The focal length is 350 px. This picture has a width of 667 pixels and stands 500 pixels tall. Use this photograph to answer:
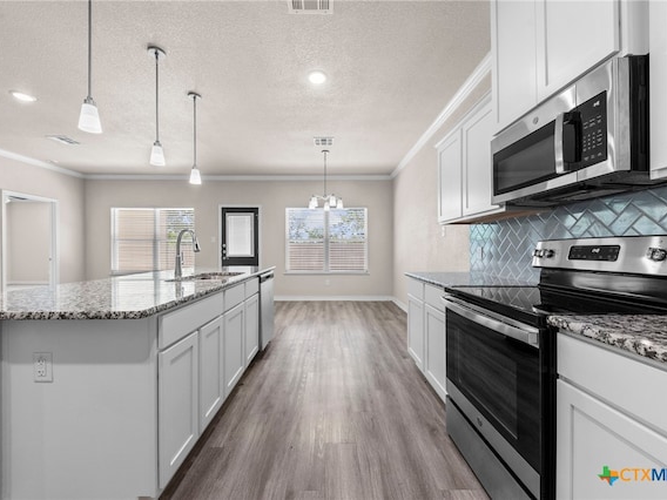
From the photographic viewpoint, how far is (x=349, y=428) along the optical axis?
7.13ft

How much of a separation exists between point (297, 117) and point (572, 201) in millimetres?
3121

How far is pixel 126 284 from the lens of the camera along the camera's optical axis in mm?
2147

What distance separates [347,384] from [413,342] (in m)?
0.72

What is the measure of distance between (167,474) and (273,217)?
6.24m

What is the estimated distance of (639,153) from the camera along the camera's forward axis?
1.16 metres

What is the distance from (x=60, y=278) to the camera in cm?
681

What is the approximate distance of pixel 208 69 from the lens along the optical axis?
9.87ft

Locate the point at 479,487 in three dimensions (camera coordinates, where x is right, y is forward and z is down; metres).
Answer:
(0.68, 1.65, 1.11)

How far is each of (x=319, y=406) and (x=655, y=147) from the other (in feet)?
7.44

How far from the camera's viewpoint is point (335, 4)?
7.32 feet

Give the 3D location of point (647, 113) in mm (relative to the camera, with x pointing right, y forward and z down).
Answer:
(1009, 1152, -440)

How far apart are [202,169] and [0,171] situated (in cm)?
314

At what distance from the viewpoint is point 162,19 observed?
234 cm

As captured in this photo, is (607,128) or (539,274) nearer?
(607,128)

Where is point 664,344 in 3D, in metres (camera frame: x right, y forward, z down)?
(0.71, 0.77, 0.20)

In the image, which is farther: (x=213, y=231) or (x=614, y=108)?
(x=213, y=231)

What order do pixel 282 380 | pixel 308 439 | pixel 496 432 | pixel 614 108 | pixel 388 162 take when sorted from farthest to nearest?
1. pixel 388 162
2. pixel 282 380
3. pixel 308 439
4. pixel 496 432
5. pixel 614 108

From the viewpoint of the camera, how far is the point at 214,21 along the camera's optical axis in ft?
7.81

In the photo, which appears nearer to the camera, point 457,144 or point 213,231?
point 457,144

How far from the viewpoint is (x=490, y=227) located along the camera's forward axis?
2898 mm

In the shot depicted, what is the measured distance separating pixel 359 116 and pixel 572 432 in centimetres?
376

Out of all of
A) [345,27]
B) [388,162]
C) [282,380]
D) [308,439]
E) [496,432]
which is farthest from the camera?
[388,162]
